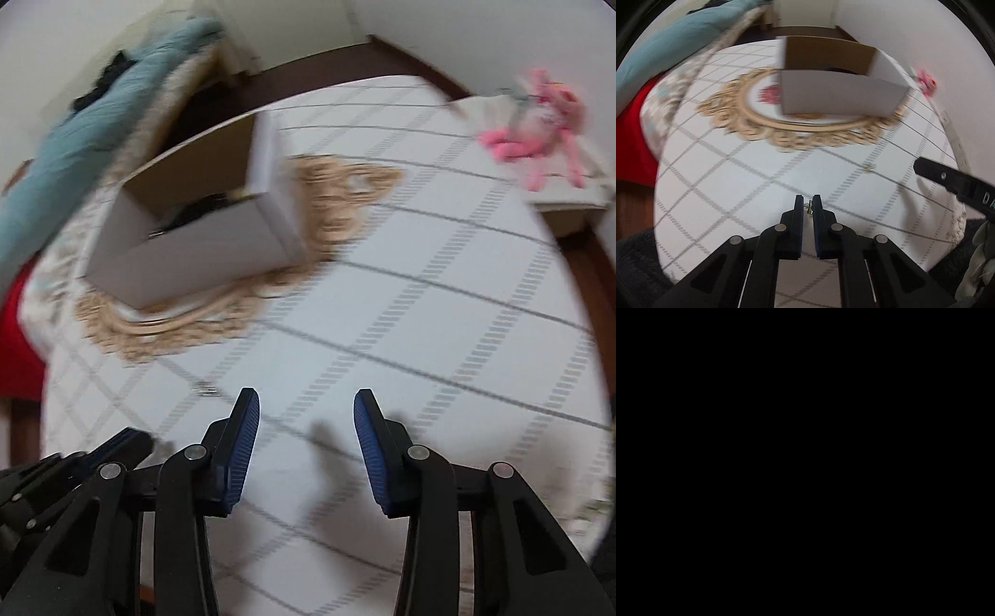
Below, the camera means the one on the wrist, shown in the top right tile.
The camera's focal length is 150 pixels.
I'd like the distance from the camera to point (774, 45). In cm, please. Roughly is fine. It's 27 cm away.
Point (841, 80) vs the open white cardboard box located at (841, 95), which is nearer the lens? Point (841, 80), by the look of it.
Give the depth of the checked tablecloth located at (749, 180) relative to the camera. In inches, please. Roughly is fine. I'd say 6 in.
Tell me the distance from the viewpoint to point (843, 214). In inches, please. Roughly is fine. Maybe 6 in.
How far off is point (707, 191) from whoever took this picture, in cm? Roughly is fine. The depth is 14 cm.
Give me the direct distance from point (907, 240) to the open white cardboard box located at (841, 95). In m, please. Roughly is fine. About 0.20 m apart.
